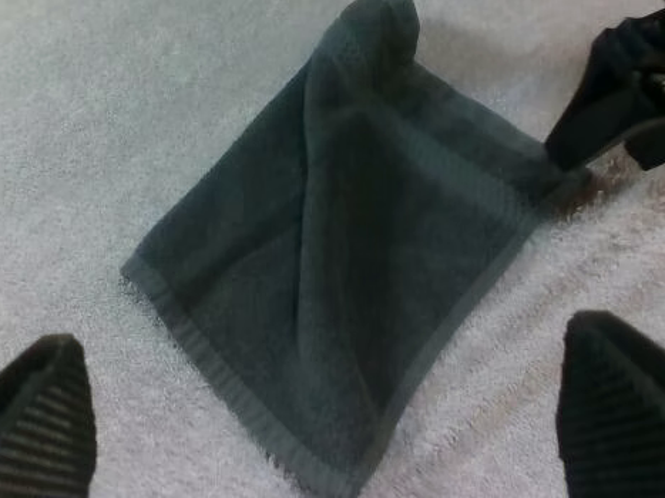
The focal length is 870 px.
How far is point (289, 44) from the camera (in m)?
0.601
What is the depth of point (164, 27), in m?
0.619
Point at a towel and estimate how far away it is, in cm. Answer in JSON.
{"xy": [315, 273], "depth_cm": 47.1}
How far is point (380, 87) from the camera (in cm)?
55.6
